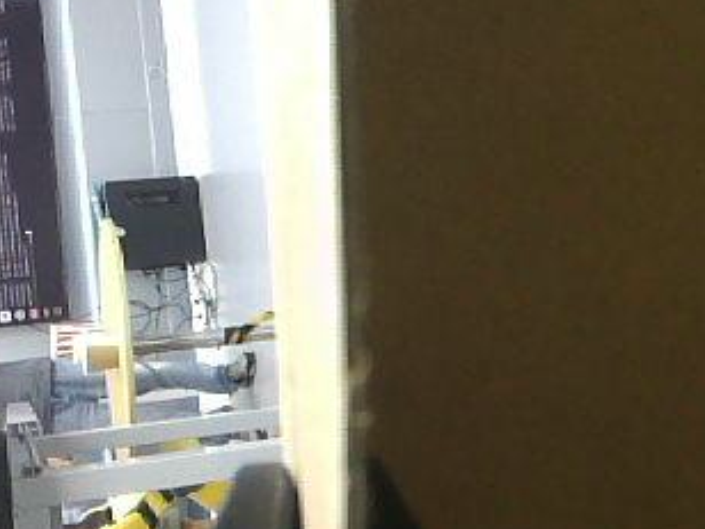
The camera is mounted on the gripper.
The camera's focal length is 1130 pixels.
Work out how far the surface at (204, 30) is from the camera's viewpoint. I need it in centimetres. about 507.6 centimetres
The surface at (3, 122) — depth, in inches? about 204.7 inches
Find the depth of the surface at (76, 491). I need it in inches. about 70.6 inches
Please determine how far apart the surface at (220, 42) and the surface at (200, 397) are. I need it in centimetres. about 155.6 centimetres
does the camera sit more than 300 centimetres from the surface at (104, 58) yes
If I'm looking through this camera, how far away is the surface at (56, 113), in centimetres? about 528.9 centimetres
